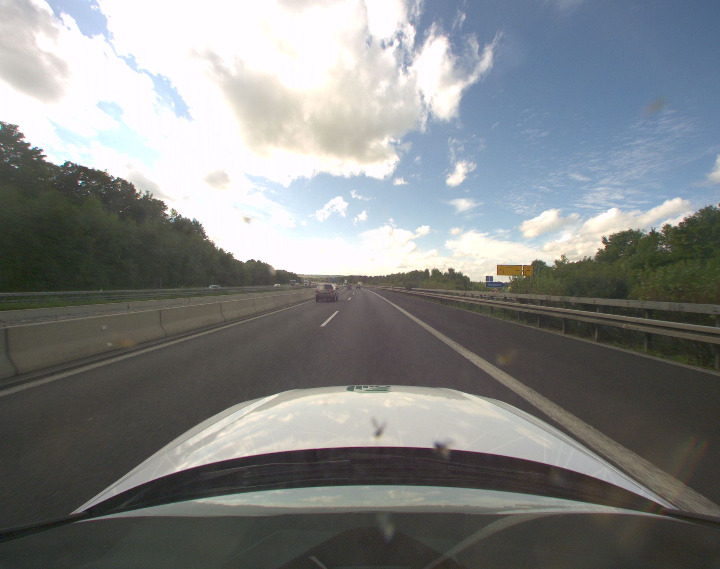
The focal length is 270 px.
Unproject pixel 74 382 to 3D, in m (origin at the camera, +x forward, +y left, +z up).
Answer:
(4.43, 4.78, -1.62)

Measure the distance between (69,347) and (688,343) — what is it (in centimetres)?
1373

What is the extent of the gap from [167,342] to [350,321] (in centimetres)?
628

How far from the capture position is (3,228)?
2891 centimetres

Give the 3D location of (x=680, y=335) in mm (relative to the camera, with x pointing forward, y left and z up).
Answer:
(5536, -6489, -1072)

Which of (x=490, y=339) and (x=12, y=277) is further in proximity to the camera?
(x=12, y=277)

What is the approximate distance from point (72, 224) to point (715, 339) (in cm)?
5461

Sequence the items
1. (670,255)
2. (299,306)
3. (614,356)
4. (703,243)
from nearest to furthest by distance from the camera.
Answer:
(614,356) < (299,306) < (703,243) < (670,255)

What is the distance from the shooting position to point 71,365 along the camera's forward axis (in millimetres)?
5458

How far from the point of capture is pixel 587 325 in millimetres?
9045

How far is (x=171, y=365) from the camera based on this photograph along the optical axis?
17.5ft

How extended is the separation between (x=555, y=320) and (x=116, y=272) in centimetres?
5805

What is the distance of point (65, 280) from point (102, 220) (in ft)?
32.2

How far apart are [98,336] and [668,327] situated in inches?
508

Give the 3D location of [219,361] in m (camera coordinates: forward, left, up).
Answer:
(5.59, 3.01, -1.61)

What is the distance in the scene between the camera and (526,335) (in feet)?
25.7

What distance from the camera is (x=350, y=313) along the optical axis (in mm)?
14607

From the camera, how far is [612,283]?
8201 millimetres

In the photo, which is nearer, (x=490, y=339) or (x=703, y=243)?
(x=490, y=339)

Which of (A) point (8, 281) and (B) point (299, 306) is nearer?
(B) point (299, 306)

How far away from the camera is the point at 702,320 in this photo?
218 inches

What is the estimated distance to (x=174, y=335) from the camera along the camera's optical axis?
8572 millimetres

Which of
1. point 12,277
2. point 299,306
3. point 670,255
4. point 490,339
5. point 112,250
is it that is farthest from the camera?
point 112,250
